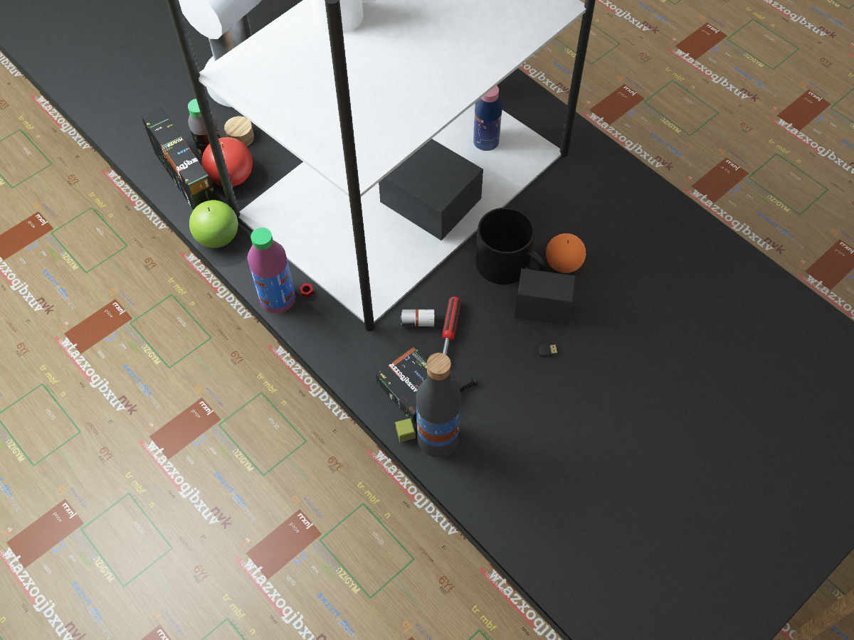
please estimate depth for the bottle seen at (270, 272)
4.6 ft
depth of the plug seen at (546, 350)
4.8 ft
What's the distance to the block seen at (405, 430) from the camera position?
4.5 ft
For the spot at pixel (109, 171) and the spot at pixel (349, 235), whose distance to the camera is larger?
the spot at pixel (109, 171)
